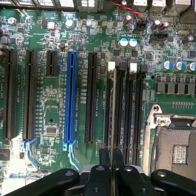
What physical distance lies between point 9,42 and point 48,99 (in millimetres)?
71

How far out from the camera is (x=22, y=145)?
0.600ft

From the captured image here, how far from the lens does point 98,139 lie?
0.654ft

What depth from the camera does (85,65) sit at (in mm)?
197

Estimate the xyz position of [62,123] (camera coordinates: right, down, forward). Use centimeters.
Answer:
(-3.7, 2.6, 19.9)

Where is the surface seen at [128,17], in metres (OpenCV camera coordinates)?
(0.029, -0.078, 0.186)

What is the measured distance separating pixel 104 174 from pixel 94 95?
0.10 metres

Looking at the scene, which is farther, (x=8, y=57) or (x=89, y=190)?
(x=8, y=57)

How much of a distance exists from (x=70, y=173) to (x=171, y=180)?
52mm

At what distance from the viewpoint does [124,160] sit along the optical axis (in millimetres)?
197

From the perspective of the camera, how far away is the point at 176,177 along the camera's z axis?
100 mm

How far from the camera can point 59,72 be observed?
0.20 metres

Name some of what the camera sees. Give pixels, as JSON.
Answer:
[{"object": "ram", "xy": [113, 123]}, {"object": "motherboard", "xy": [56, 168]}]

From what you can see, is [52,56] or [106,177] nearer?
[106,177]

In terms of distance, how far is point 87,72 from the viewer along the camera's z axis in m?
0.20

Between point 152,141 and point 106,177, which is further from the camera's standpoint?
point 152,141

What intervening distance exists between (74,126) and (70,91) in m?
0.04

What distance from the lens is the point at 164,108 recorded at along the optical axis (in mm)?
201
